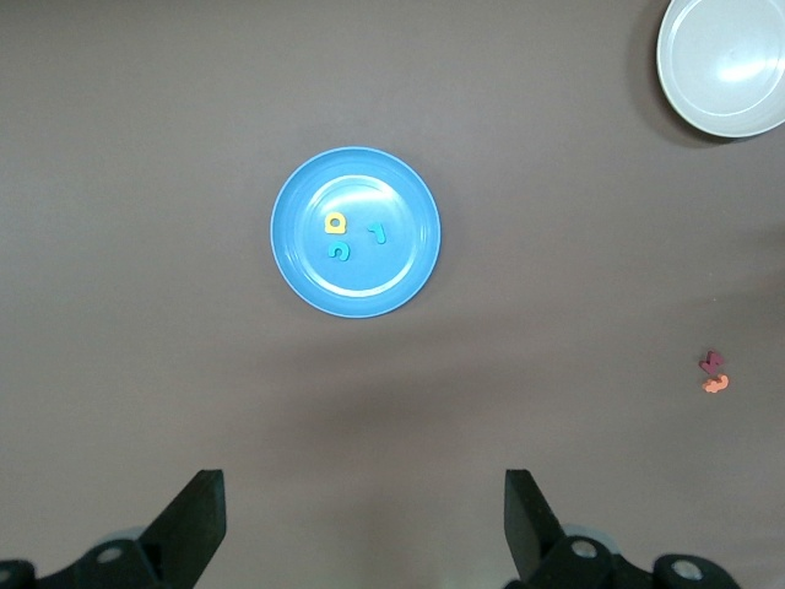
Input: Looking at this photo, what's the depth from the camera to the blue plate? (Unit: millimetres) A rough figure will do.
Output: 568 mm
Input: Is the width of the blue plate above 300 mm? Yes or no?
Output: No
